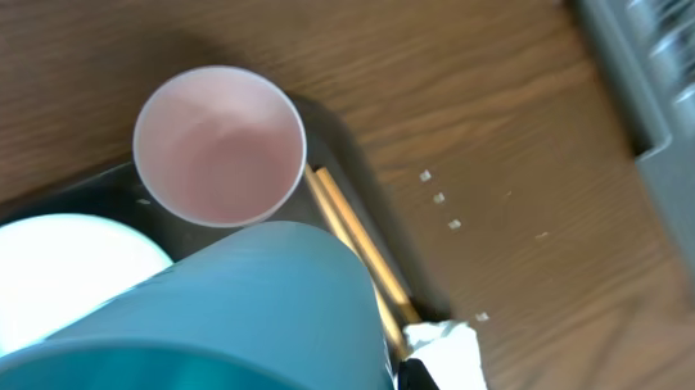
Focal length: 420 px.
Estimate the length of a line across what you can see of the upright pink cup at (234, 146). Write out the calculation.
True span ≈ 7.5 cm
Endpoints: (132, 146), (306, 146)
Span in pixels = 306 - 132 = 174 px
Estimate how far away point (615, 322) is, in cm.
34.0
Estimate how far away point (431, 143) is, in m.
0.31
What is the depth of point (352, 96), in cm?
30.2
